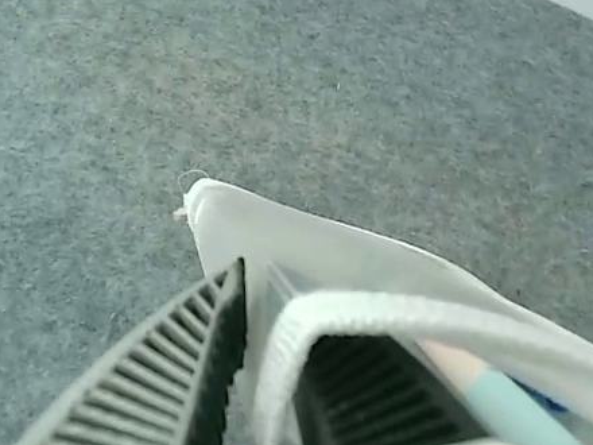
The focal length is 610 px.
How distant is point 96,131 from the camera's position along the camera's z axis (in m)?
0.31

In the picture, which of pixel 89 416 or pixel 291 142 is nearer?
pixel 89 416

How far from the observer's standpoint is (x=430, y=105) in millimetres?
337

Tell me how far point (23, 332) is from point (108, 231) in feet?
0.18

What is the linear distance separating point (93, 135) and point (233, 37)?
9.7cm

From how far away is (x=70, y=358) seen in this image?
0.855ft

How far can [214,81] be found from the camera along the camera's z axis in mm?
330

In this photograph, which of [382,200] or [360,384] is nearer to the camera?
[360,384]

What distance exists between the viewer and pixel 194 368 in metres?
0.10

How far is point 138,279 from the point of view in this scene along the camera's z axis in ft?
0.91

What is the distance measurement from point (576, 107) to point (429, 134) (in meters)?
0.09

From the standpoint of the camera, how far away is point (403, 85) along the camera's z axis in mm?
341

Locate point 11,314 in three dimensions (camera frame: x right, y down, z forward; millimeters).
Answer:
(-122, 39, 266)

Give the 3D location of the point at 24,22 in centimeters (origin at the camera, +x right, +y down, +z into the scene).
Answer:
(-14.7, -10.9, 33.4)

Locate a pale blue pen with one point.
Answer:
(520, 420)

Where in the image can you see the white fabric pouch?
[360, 264]

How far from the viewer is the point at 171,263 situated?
283 millimetres

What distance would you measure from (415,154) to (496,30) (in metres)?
0.11
